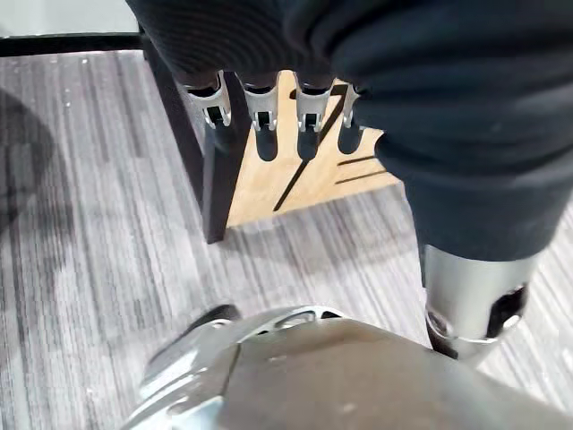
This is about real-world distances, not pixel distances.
Give me the direct distance from point (x=277, y=194) to point (x=80, y=30). Tell me briefly.
Close to 0.734 metres.
How far is point (x=272, y=59) from me, looking through this camera? Tell me briefly.
The camera is 0.078 metres from point (x=272, y=59).
Need depth of point (x=158, y=284) from the camera. Tell me briefly.
It's about 0.554 metres away.
So which is further, point (x=80, y=30) or point (x=277, y=194)? Tell me briefly.
Looks like point (x=80, y=30).
What's the camera's distance to point (x=53, y=331)? Tell me briefly.
Roughly 0.487 metres from the viewpoint.
